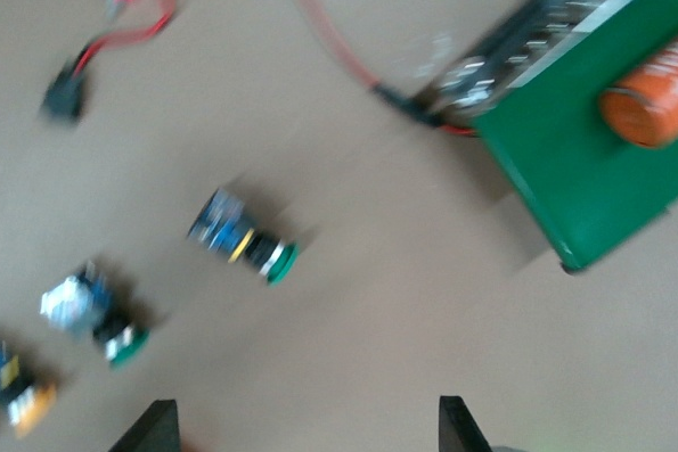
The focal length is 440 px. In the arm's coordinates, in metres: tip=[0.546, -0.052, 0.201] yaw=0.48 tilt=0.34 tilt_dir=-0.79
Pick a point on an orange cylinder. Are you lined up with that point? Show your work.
Orange cylinder: pixel (651, 107)
Spot straight below the gripper: (297, 212)
Offset right in the picture ~ 0.213 m
Offset up in the picture ~ 0.088 m
Picture right, in the arm's axes = (cos(yaw), sin(yaw)) = (cos(0.48), sin(0.48)) = (0.887, 0.462)
Picture up, in the arm's axes = (-sin(yaw), cos(yaw)) = (-0.462, 0.887)
Move = offset right * picture right + offset up * picture up = 0.213 * (0.887, 0.462) + 0.088 * (-0.462, 0.887) = (0.148, 0.176) m
New position = tip + move = (0.546, -0.052) + (0.148, 0.176) = (0.694, 0.124) m
Length of the move = sqrt(0.148**2 + 0.176**2) = 0.230 m
Lined up (within 0.02 m)? 0.230 >= 0.02, so no
